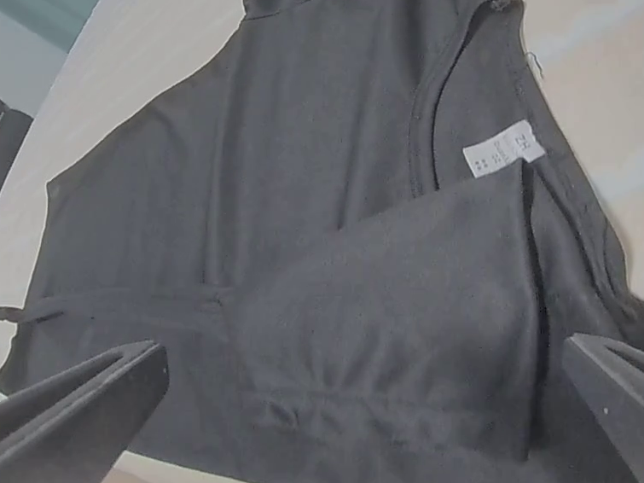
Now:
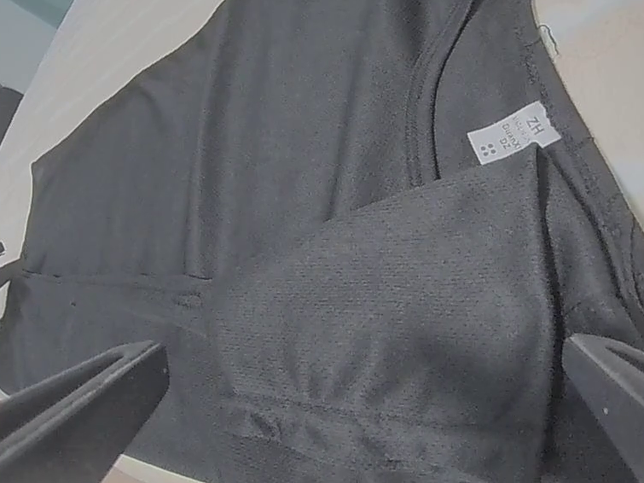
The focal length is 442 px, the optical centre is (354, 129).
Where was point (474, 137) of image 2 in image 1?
[469, 153]
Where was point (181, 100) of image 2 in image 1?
[197, 122]
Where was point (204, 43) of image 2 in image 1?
[219, 69]
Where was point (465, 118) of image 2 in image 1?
[460, 136]
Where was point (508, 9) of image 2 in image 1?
[499, 38]
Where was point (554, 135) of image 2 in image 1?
[539, 150]
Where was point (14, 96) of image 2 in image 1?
[22, 119]
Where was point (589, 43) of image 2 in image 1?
[570, 67]
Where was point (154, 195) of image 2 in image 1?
[173, 211]
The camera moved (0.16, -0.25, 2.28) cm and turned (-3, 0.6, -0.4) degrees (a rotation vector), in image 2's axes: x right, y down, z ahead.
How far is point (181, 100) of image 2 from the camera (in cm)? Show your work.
Same point in image 1: (197, 122)
Lens distortion: too large to triangulate
Depth by eye ≈ 33.5 cm
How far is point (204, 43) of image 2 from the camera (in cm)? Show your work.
Same point in image 1: (219, 69)
Lens distortion: too large to triangulate
Depth by eye ≈ 35.2 cm
